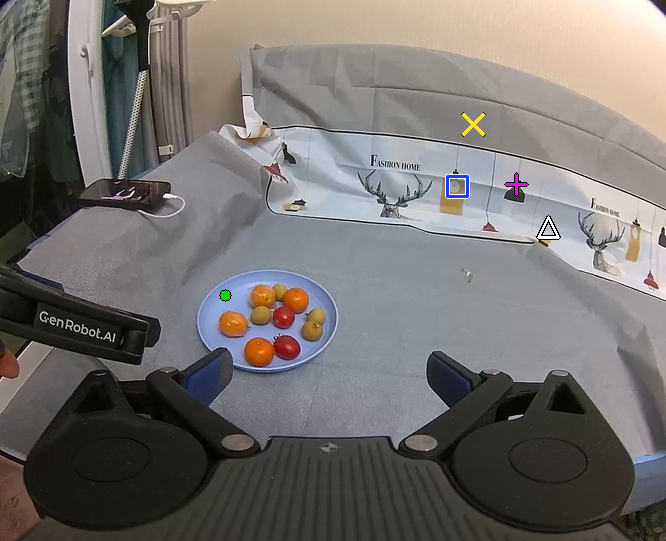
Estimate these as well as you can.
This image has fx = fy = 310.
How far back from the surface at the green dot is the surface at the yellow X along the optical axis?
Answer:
16.8 cm
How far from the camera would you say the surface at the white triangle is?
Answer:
67.6 cm
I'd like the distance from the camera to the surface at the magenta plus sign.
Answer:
65.8 cm
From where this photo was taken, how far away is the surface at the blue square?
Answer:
71.6 cm
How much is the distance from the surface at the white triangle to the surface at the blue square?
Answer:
28.2 cm
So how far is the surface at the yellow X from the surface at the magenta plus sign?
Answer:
18.4 cm
